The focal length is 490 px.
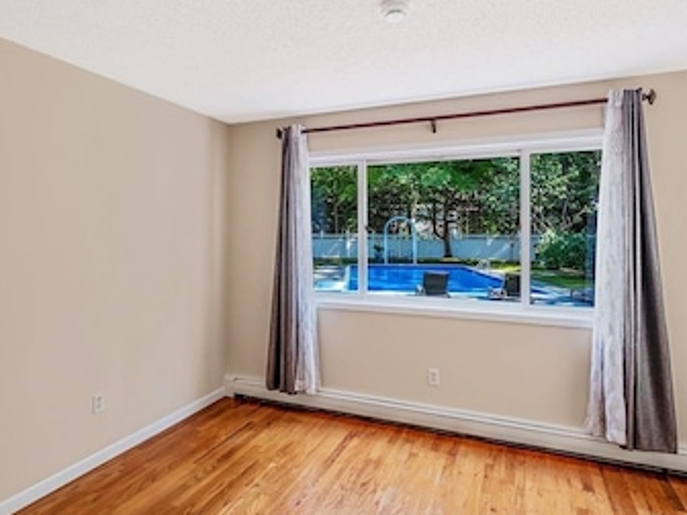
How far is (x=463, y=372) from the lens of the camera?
139 inches

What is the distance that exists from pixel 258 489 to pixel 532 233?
2.36 meters

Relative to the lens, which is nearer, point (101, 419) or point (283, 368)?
point (101, 419)

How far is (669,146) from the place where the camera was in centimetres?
304

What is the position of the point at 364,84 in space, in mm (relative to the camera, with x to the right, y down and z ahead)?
(110, -1095, 3068)

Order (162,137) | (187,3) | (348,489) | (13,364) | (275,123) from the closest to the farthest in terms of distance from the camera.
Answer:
(187,3) → (13,364) → (348,489) → (162,137) → (275,123)

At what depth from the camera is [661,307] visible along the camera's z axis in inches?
118

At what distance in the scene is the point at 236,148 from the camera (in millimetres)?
4072

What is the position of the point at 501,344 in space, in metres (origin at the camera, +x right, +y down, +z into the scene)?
(1.01, 0.56, 3.44)

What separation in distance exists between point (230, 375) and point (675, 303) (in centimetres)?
314

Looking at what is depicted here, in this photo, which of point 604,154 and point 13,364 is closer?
point 13,364

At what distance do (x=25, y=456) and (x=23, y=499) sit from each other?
21 centimetres

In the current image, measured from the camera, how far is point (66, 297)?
2.60m

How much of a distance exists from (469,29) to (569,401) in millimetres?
2340

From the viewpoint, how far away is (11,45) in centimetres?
220

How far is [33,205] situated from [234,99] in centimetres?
150

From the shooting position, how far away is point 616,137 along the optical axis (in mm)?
3041

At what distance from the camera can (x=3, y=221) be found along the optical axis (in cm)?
223

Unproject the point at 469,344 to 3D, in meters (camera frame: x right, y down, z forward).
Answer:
(0.82, 0.57, 3.52)

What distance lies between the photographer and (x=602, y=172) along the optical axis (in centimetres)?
310

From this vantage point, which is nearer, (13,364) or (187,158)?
(13,364)

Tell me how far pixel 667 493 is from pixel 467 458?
1002mm

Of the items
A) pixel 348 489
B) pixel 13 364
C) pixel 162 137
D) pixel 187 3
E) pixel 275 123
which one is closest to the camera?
pixel 187 3
